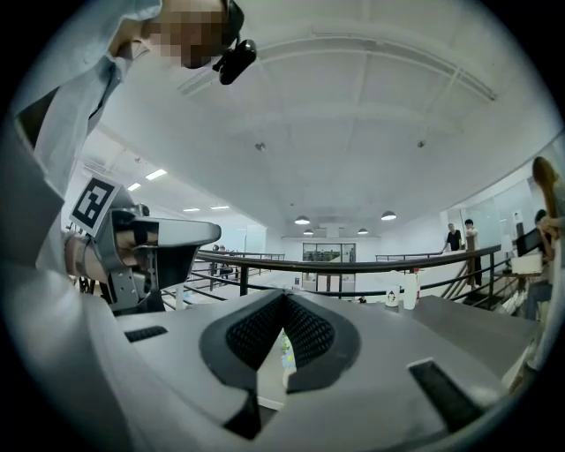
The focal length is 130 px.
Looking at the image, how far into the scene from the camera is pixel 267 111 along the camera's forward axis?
204.5 cm

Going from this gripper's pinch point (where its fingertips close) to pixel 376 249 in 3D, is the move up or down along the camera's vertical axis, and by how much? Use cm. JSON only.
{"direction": "down", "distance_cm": 133.1}

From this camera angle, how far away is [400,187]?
3730 millimetres

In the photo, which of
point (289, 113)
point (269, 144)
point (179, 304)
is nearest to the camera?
point (179, 304)

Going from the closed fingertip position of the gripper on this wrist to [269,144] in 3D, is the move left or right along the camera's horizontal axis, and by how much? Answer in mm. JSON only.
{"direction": "left", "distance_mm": 330}

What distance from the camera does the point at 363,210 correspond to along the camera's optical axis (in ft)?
18.461

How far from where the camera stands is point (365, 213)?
19.256 ft

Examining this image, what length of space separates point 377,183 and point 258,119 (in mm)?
3979

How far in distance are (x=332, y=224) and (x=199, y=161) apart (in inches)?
240.09

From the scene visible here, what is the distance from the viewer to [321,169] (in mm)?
3650

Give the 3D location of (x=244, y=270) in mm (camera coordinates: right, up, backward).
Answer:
(-349, -417, -1100)

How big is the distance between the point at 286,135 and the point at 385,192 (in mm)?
4066

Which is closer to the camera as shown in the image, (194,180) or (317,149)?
(194,180)

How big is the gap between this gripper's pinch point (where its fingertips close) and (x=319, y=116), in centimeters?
295.0

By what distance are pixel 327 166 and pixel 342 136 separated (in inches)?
41.64

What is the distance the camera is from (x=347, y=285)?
7249mm

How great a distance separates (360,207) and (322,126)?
14.060 ft

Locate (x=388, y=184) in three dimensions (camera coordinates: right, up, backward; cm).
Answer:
(351.5, 130.8, -368.6)

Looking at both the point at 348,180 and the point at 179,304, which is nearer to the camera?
the point at 179,304

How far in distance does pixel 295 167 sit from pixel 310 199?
196.9 cm

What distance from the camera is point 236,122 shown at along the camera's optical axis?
2.223 meters

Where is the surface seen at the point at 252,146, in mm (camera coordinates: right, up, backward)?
(-775, 1847, -2925)

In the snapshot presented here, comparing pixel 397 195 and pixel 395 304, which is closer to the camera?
pixel 395 304

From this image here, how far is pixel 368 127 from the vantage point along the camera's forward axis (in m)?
2.115

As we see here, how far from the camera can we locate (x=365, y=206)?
5.229 meters

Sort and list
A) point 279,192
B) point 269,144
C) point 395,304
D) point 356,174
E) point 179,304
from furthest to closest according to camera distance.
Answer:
point 279,192 > point 356,174 > point 269,144 > point 179,304 > point 395,304

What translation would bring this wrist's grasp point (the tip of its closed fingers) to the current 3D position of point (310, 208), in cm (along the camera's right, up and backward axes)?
(123.0, 71.6, -597.1)
